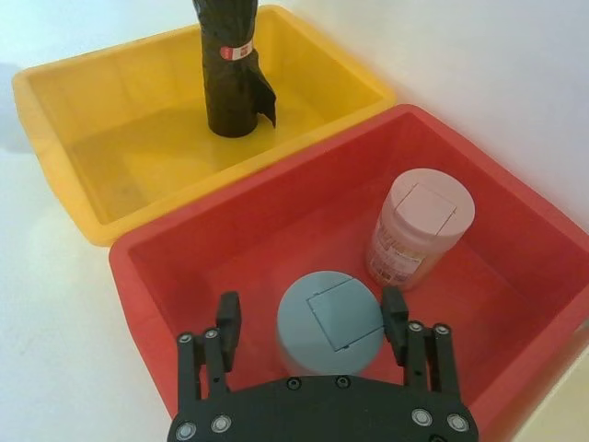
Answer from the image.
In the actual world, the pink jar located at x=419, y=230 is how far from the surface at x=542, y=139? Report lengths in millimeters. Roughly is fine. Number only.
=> 122
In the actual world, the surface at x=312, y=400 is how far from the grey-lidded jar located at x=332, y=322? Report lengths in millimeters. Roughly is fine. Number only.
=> 57
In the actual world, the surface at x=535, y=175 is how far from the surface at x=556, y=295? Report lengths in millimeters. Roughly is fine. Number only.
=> 84
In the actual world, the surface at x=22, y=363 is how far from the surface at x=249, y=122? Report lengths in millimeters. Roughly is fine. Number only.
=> 248
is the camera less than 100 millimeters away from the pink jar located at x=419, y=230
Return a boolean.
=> false
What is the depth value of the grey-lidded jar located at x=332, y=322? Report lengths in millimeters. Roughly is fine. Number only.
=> 160
